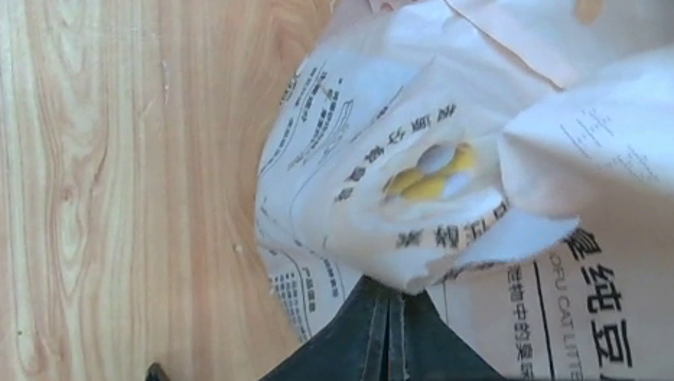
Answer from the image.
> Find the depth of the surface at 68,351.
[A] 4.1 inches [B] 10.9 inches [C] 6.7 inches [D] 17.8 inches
B
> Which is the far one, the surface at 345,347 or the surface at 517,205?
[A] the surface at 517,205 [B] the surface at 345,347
A
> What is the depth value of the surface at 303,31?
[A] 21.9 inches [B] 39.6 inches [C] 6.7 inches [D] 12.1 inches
D
